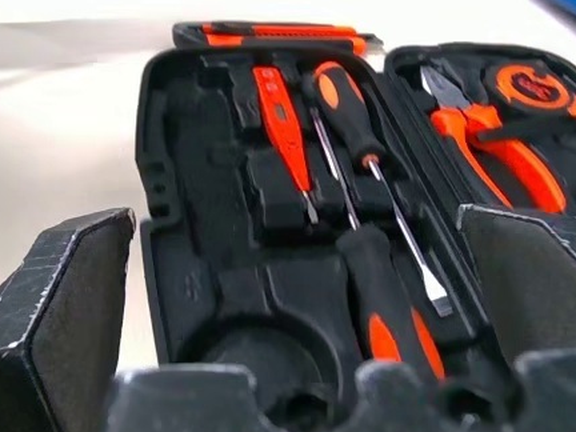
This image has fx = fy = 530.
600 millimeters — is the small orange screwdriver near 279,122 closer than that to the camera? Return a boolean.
True

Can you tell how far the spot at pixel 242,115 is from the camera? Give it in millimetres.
296 millimeters.

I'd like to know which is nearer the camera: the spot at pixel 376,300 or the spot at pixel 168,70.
The spot at pixel 376,300.

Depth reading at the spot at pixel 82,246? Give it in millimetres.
72 millimeters.

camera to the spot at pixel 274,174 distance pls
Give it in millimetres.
264 millimeters.

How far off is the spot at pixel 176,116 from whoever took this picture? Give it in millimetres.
296 millimeters.

